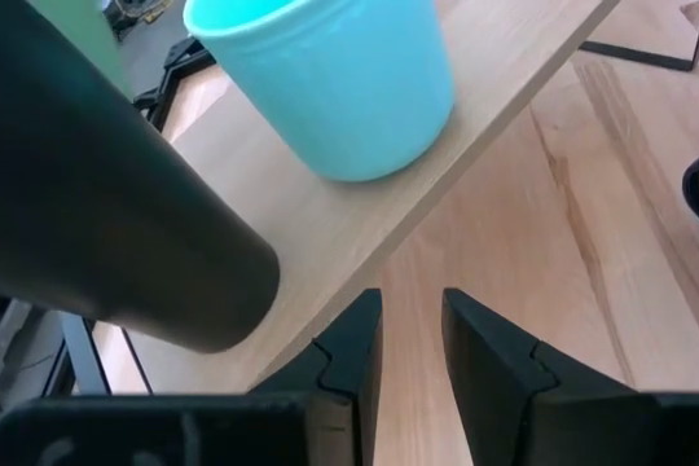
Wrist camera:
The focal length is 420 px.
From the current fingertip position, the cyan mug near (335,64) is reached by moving 2.3 cm left, 6.2 cm up and 5.0 cm forward.
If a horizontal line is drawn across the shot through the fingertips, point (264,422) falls below it.
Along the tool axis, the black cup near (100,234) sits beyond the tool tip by 1.8 cm.
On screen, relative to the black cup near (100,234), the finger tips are lower.
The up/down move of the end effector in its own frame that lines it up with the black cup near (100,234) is 1.4 cm up.
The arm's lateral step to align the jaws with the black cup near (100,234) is 9.1 cm left.
